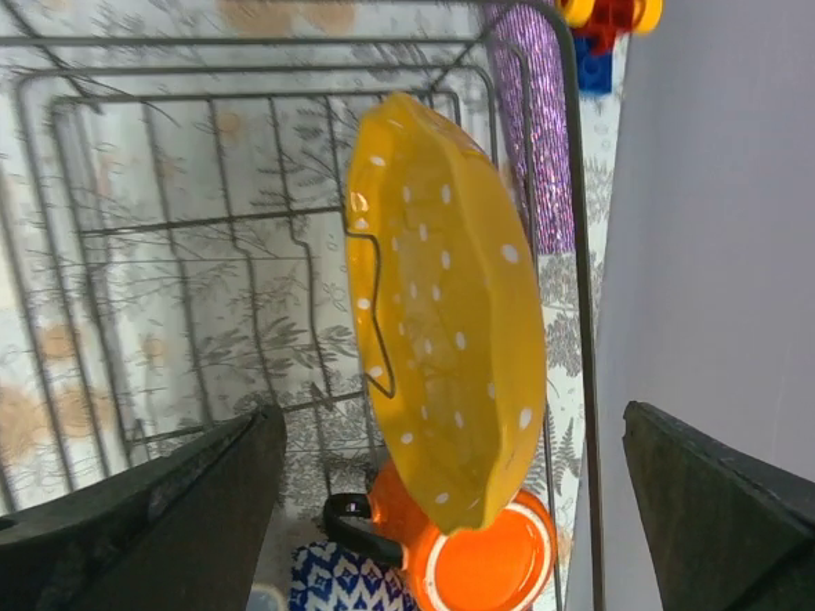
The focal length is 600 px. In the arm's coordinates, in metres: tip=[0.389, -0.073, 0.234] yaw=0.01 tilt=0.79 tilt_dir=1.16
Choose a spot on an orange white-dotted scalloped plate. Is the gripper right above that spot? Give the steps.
Orange white-dotted scalloped plate: pixel (448, 318)
Spot straight below the gripper: (312, 311)
Error right in the image ≈ 0.024 m
Error up in the image ≈ 0.014 m
Image right, in the arm's axes = (cos(yaw), sin(yaw)) = (cos(0.01), sin(0.01)) = (1.000, 0.010)
Image up, in the arm's axes = (-sin(yaw), cos(yaw)) = (-0.010, 1.000)
Move = error right · image right + error up · image up = 0.024 · (1.000, 0.010) + 0.014 · (-0.010, 1.000) = (0.024, 0.014) m
Target = tip + move = (0.389, -0.073) + (0.024, 0.014) = (0.413, -0.059) m
Length of the move = √(0.024² + 0.014²) = 0.028 m
Lined up (within 0.02 m)? 0.028 ≥ 0.02, so no
